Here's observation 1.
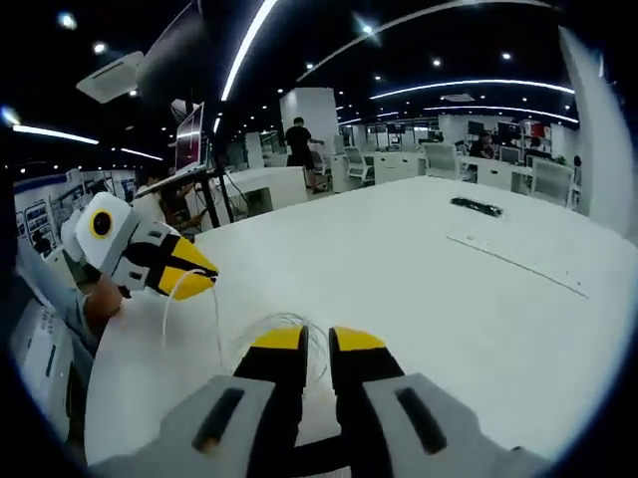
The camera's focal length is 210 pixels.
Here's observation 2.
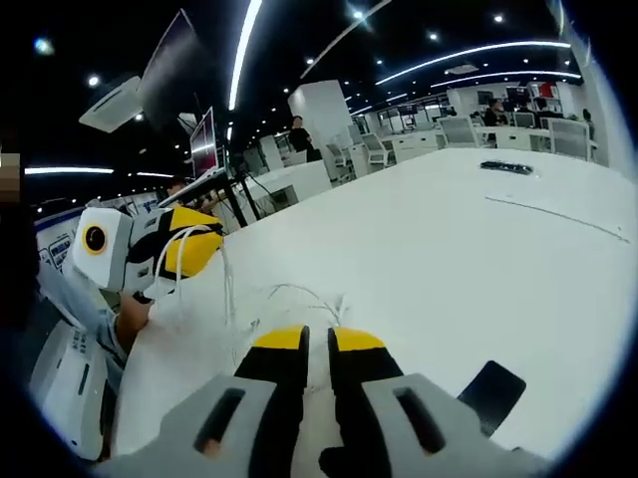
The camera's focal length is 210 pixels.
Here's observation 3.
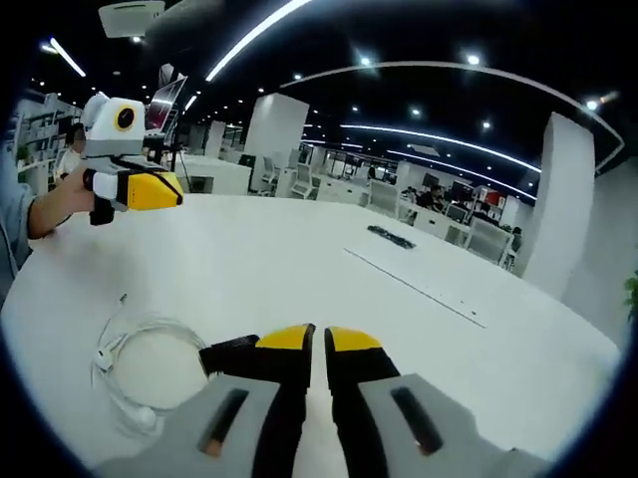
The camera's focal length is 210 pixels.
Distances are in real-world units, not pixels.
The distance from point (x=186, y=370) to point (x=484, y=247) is 2.174 metres.
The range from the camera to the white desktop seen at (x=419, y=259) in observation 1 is 0.284 metres.
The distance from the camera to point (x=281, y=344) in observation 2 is 0.094 metres.
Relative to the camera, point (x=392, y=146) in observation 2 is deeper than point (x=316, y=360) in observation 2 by 2.626 metres.
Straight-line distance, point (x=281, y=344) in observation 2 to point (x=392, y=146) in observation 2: 3.225 metres.
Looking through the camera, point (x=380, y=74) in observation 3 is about 2.698 metres away.
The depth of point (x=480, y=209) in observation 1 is 0.430 metres.
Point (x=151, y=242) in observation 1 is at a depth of 0.161 metres.
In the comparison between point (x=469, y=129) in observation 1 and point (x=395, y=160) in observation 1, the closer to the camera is point (x=395, y=160) in observation 1.
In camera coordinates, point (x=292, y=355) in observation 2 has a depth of 0.084 metres.
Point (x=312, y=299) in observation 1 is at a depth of 0.241 metres.
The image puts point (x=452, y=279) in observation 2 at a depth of 0.163 metres.
